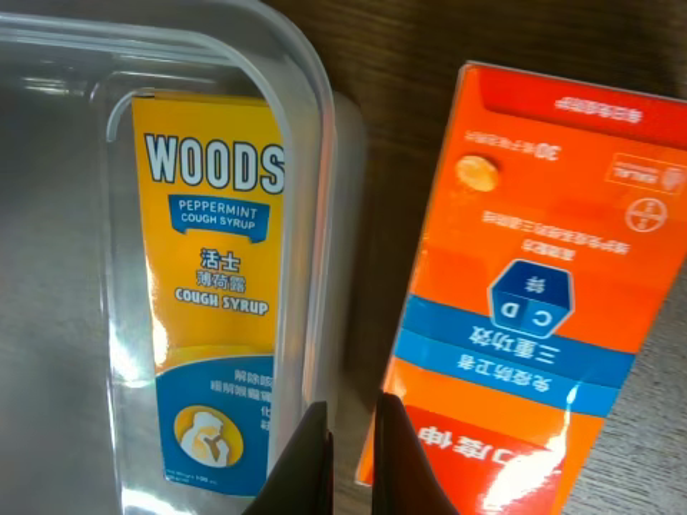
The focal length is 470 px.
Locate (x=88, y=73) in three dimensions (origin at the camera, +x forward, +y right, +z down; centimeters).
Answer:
(18.5, -10.4, -7.5)

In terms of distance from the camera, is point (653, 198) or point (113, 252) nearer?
point (653, 198)

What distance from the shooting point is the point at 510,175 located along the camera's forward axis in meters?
0.123

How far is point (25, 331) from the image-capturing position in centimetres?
23.7

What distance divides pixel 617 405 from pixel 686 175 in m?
0.100

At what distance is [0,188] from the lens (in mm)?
212

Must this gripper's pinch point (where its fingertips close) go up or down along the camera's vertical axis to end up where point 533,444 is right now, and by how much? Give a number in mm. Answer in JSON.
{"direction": "down", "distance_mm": 24}

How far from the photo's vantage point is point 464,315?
0.451ft

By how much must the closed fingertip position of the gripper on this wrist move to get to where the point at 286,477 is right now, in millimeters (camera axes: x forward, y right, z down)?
(-31, -6, -4)

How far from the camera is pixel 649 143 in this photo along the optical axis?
114mm

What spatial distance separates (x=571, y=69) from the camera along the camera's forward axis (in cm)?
14.6

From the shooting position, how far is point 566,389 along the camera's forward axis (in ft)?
0.451

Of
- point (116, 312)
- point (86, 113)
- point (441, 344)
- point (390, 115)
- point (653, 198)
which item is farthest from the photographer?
point (116, 312)

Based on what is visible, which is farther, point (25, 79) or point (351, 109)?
point (25, 79)

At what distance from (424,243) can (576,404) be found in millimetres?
66

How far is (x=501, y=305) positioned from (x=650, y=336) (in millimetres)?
73

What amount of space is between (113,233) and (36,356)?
9.4 centimetres

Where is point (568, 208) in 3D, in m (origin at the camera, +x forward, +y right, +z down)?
(0.122, 0.059, -0.013)

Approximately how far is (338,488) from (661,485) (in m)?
0.134

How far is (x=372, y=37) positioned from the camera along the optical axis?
15.6cm

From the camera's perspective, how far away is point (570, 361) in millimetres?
134

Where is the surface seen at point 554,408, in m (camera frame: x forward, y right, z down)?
(0.140, 0.063, 0.045)

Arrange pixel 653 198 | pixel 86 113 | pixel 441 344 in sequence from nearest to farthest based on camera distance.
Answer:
pixel 653 198 < pixel 441 344 < pixel 86 113

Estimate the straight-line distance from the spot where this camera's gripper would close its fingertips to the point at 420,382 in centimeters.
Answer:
6.0

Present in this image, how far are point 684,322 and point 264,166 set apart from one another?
0.499ft

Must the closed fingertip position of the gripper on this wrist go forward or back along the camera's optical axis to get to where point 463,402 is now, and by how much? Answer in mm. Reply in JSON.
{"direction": "forward", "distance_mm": 51}
